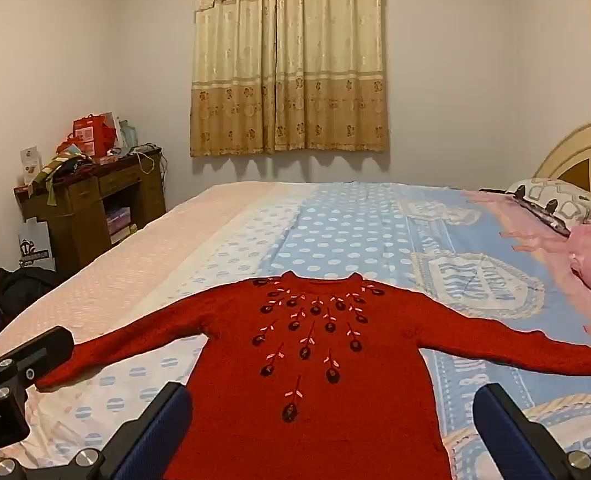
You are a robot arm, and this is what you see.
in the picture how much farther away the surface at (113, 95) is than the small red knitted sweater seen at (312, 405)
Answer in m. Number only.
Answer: 2.13
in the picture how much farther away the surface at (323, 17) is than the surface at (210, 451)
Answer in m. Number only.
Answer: 1.68
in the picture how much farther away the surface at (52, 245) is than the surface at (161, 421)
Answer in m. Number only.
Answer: 1.68
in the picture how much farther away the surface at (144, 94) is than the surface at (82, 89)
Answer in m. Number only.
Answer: 0.33
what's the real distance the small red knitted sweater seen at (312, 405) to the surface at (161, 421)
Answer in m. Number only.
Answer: 0.36
